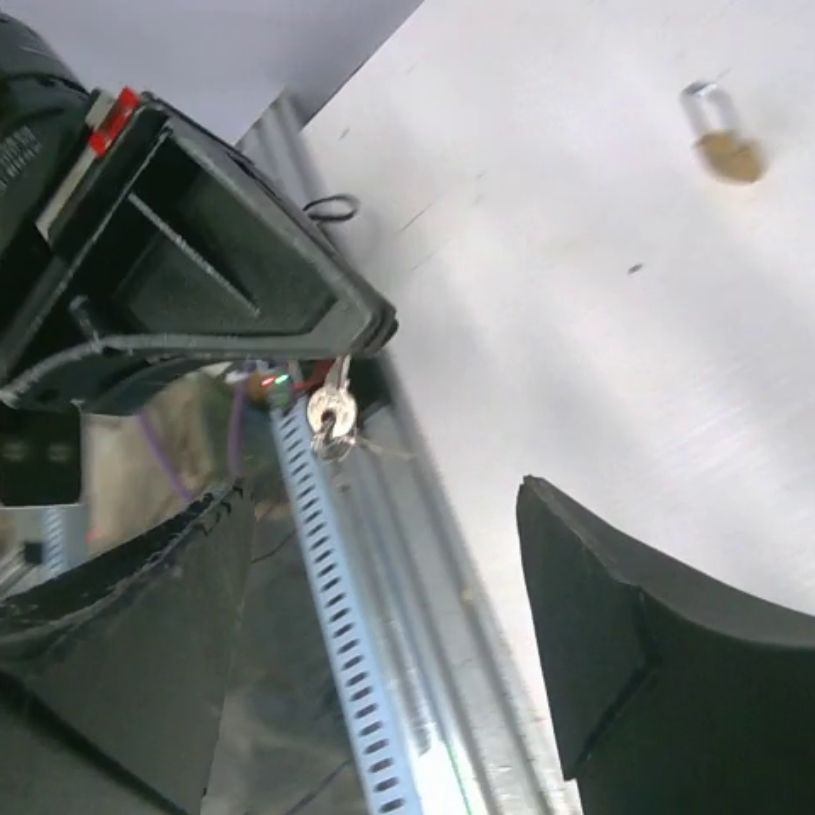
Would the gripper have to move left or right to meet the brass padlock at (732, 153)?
right
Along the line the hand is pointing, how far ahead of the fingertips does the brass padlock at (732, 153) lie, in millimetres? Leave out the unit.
243
